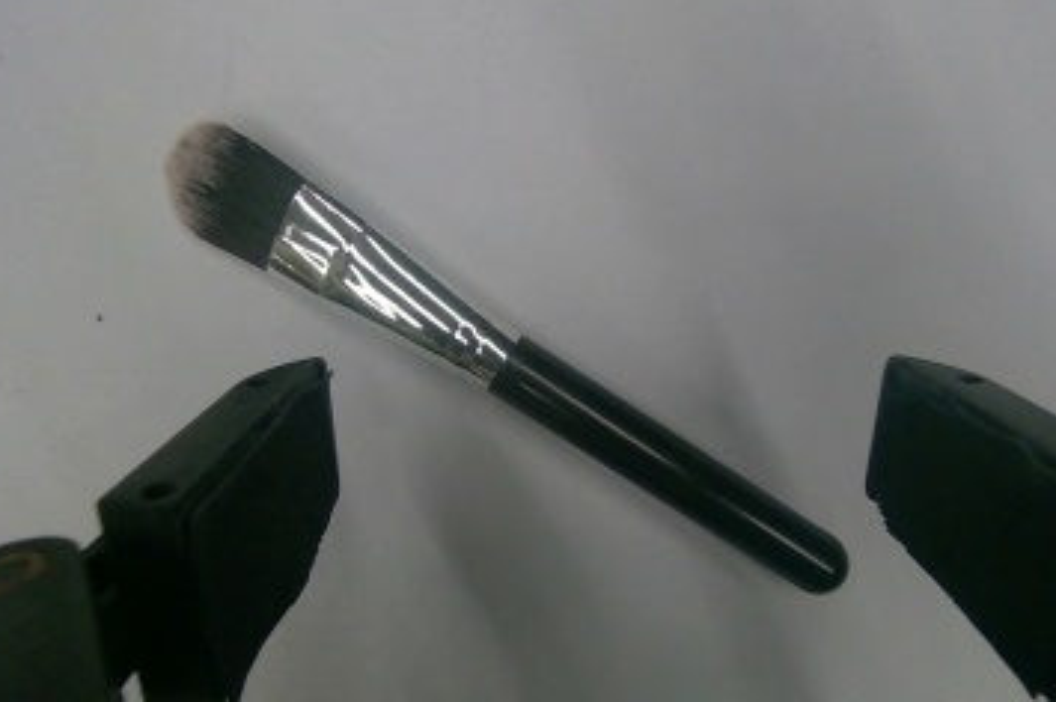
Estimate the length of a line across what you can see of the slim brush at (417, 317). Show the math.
Physical size ≈ 14.2 cm
Endpoints: (173, 154), (828, 591)
Size in pixels = sqrt((828 - 173)^2 + (591 - 154)^2) = 787 px
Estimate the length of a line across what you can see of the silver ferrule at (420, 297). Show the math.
Physical size ≈ 4.5 cm
Endpoints: (283, 225), (509, 344)
Size in pixels = sqrt((509 - 283)^2 + (344 - 225)^2) = 255 px
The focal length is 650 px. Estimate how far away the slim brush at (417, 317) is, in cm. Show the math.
Distance = focal length * physical size / size in pixels = 650 * 14.2 / 787 = 11.7 cm
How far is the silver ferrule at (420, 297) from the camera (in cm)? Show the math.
Distance = focal length * physical size / size in pixels = 650 * 4.5 / 255 = 11.5 cm
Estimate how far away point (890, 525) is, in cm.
9.1
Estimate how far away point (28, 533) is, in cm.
12.2
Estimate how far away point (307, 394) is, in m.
0.085
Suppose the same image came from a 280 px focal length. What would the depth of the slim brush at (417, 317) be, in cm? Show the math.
Distance = focal length * physical size / size in pixels = 280 * 14.2 / 787 = 5.1 cm
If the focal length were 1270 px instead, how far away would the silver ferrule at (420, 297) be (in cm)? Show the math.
Distance = focal length * physical size / size in pixels = 1270 * 4.5 / 255 = 22.4 cm
